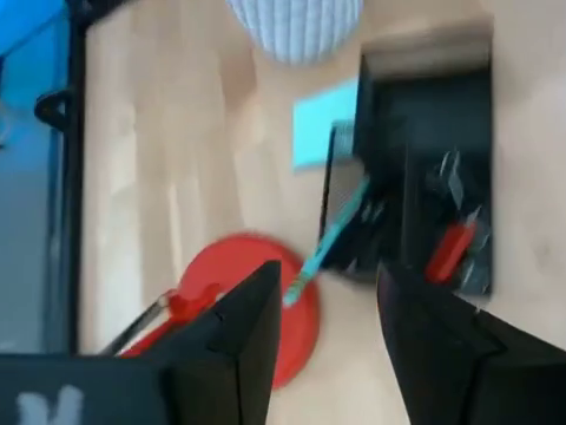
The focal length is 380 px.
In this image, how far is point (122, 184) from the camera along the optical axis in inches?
19.25

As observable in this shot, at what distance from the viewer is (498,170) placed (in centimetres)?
30.3

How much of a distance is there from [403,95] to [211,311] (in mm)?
330

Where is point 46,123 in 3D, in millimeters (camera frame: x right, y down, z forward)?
(-371, -140, 598)

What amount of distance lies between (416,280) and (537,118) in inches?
11.25

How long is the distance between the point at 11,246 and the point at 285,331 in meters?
2.14

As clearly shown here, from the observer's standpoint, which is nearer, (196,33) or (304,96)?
(304,96)

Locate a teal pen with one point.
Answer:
(328, 237)

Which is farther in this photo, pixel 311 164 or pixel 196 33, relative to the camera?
pixel 196 33

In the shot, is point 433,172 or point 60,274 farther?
point 60,274

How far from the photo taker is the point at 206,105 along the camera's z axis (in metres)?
0.47

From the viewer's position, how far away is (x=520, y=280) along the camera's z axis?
0.27 m

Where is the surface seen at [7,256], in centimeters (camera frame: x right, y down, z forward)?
(-139.5, 22.5, 192.0)

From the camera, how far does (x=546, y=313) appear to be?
10.26 inches

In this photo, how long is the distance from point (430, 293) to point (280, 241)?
0.29 m

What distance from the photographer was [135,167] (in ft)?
1.60

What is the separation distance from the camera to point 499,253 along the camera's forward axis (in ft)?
0.94

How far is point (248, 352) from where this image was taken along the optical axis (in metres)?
0.07
